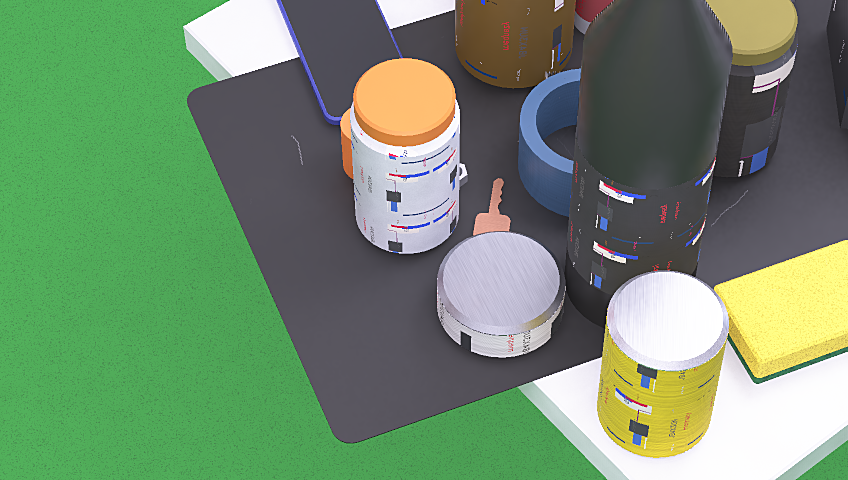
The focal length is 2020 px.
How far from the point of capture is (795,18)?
1.34 m

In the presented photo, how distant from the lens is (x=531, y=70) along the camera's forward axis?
1461 mm

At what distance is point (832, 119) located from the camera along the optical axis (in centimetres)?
146.1

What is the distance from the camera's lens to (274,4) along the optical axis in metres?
1.54

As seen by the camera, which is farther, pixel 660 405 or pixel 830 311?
pixel 830 311

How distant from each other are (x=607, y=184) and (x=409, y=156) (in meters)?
0.14

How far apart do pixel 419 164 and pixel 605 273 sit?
0.14 metres

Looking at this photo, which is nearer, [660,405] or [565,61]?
[660,405]

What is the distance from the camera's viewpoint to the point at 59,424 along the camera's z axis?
6.742ft

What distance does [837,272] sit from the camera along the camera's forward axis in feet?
4.42

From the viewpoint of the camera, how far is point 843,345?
1330 millimetres

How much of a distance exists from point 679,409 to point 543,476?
30.78 inches

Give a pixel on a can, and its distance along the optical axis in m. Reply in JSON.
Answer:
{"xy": [661, 363], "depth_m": 1.208}

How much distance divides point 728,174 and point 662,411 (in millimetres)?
241

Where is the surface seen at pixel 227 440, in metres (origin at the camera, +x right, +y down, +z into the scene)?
(-0.198, 0.202, 2.042)

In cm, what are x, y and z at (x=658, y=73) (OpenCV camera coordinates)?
(13.4, -9.5, 115.6)

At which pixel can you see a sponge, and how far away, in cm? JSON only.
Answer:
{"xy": [789, 313], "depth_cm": 132.6}

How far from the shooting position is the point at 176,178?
224.6 cm

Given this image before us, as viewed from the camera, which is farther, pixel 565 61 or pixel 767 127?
pixel 565 61
